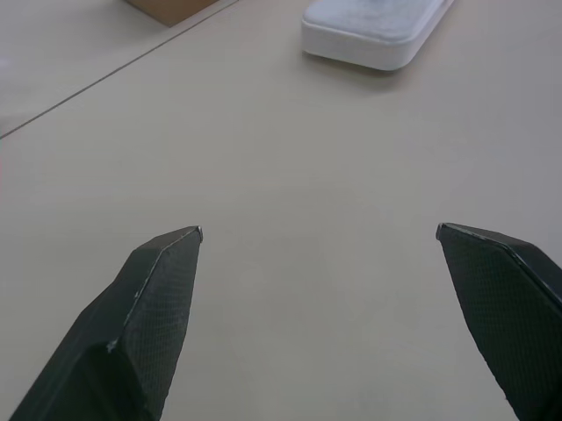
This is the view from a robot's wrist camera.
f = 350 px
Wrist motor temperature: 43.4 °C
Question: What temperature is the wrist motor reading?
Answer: 43.4 °C

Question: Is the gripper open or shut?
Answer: The gripper is open.

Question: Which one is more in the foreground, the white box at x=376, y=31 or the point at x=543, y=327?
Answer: the point at x=543, y=327

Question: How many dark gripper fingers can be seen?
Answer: Two

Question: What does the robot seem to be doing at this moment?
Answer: Moving over a tabletop, holding nothing

